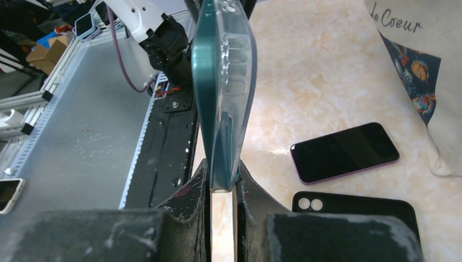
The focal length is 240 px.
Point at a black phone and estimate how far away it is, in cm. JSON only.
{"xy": [355, 149], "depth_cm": 35.9}
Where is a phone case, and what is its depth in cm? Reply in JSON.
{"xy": [339, 204], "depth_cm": 32.9}
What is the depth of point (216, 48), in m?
0.080
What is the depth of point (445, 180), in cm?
30.9
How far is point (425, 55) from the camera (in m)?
0.260
